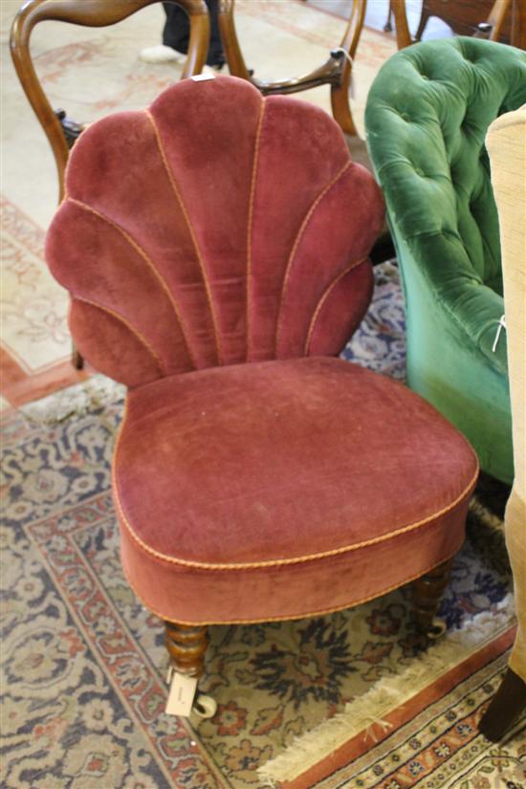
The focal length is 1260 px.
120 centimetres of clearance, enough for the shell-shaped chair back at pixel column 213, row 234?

Yes.

